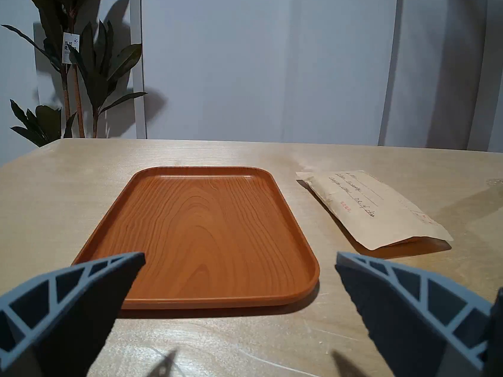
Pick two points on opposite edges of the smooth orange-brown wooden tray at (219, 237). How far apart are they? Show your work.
Actual size ≈ 17.3 cm
Edge pixels: (88, 239), (303, 235)
Apparent size = √((303 - 88)² + (239 - 235)²) = 215 px
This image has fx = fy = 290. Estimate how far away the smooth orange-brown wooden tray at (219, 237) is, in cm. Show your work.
Distance from the camera = focal length · actual size / apparent size = 290 · 17.3 / 215 = 23.3 cm
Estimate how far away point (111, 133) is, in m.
1.444
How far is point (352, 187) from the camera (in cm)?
31.3
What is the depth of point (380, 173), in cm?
42.6
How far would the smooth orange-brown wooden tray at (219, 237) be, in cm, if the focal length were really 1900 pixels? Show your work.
Distance from the camera = focal length · actual size / apparent size = 1900 · 17.3 / 215 = 152.9 cm
